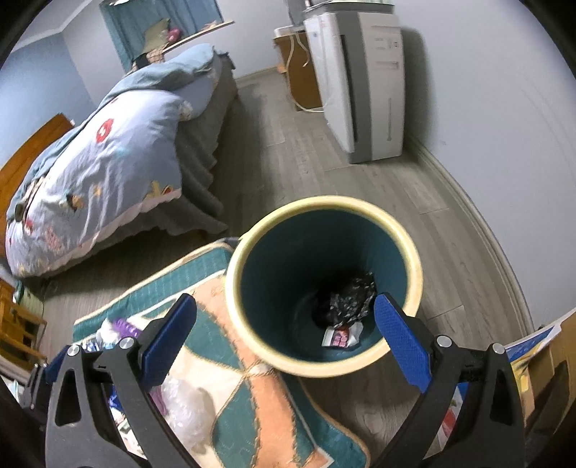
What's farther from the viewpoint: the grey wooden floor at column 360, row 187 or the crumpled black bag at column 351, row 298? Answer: The grey wooden floor, I'd say.
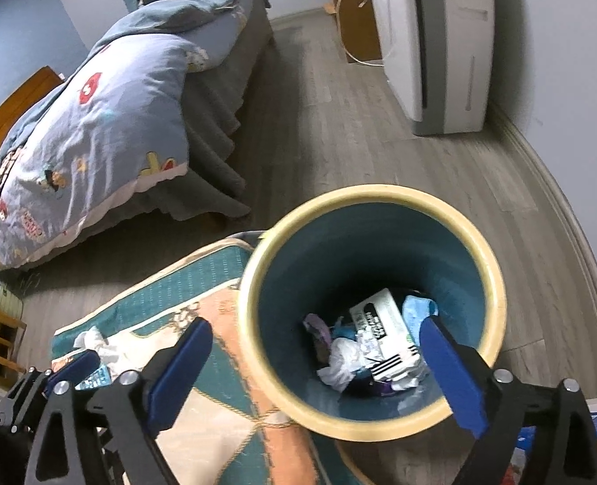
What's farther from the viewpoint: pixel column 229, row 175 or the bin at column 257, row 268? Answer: Pixel column 229, row 175, I'd say.
